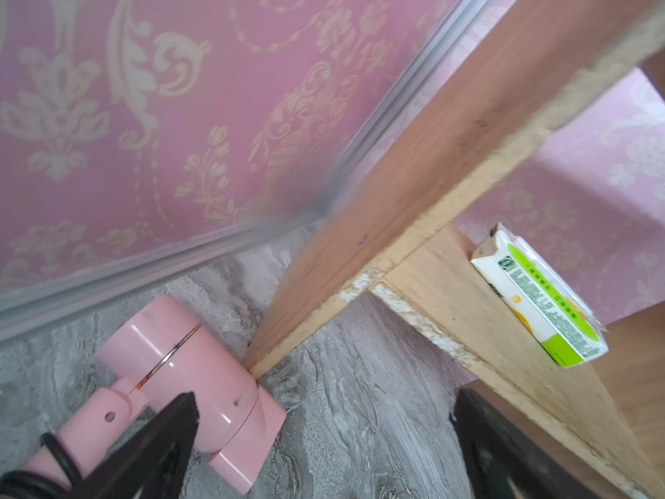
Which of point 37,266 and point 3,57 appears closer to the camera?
point 3,57

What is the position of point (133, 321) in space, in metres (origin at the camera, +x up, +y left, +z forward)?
(-0.050, 0.148, 0.206)

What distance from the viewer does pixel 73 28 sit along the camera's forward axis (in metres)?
0.15

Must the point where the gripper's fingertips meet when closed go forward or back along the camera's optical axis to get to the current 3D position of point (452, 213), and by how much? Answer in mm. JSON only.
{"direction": "forward", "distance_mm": 49}

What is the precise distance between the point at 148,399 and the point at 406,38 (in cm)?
50.5

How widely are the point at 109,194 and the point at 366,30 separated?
32.2 centimetres

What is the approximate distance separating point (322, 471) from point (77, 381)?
244 mm

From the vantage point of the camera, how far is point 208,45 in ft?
0.68

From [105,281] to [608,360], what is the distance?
60.4 cm

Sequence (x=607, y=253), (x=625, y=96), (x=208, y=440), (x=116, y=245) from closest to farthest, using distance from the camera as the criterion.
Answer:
(x=208, y=440)
(x=116, y=245)
(x=625, y=96)
(x=607, y=253)

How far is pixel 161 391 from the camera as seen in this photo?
0.21 m

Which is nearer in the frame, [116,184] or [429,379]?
[116,184]

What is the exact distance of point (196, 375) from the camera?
21.9 cm

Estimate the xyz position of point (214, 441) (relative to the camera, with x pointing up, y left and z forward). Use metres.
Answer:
(-0.141, 0.092, 0.220)

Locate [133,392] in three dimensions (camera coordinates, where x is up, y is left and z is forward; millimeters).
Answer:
(-97, 144, 202)

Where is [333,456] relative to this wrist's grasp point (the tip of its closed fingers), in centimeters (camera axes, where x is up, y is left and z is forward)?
(-17.0, -0.3, 22.5)

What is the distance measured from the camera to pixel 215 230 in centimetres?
44.5

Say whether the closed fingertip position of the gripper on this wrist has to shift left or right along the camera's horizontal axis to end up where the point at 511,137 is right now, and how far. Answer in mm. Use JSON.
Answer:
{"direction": "right", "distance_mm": 81}

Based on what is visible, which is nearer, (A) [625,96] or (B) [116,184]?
(B) [116,184]

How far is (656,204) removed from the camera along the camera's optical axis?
0.41 metres

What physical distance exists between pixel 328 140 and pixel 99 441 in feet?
1.50

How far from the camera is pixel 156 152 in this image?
249 millimetres

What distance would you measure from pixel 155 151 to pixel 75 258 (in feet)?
0.44

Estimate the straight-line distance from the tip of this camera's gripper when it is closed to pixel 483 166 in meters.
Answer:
0.12

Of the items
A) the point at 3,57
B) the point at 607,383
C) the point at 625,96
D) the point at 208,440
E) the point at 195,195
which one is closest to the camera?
the point at 3,57

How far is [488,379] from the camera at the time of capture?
20.7 centimetres

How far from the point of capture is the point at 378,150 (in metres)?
0.58
